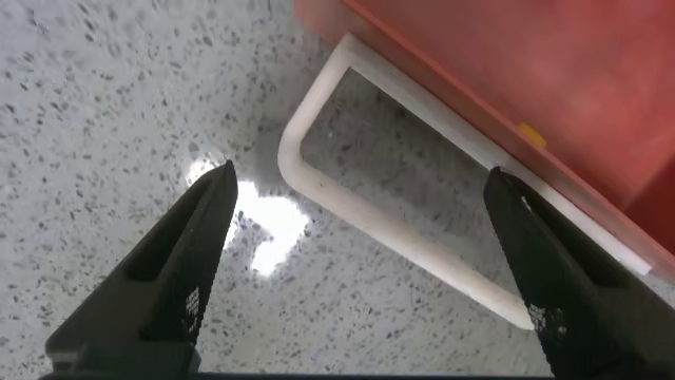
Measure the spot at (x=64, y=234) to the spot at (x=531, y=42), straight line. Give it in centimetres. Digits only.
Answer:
24.2
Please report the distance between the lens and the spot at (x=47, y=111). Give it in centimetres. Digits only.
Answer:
14.9
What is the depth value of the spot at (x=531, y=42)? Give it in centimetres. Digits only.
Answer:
15.9
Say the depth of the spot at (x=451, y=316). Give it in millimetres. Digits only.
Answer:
203
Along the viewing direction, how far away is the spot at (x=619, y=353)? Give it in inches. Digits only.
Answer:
2.5
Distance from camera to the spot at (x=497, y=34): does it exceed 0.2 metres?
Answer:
no
